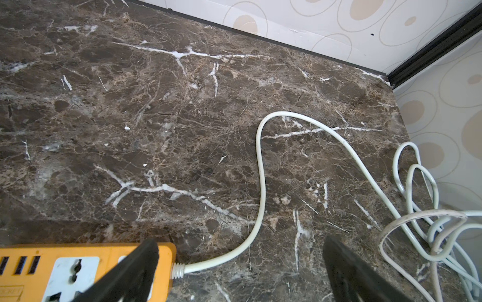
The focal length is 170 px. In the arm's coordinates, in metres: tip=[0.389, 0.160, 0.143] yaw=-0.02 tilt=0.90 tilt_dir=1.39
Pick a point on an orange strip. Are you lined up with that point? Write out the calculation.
Orange strip: pixel (78, 269)
Going straight down, the gripper lands at: (217, 237)
Offset right in the picture ≈ -0.128 m
Offset up in the picture ≈ -0.023 m
Picture right, in the arm's axes = (cos(yaw), sin(yaw)) = (cos(-0.02), sin(-0.02)) = (1.000, -0.020)
Picture up, in the arm's axes = (-sin(yaw), cos(yaw)) = (0.020, 1.000)
Move = offset right × picture right + offset up × picture up = -0.128 × (1.000, -0.020) + (-0.023) × (0.020, 1.000) = (-0.128, -0.020) m
Target = tip + move = (0.389, 0.160) + (-0.128, -0.020) = (0.261, 0.140) m
Length of the move = √((-0.128)² + (-0.020)²) = 0.130 m
Lined up (within 0.02 m)? 0.130 ≥ 0.02, so no
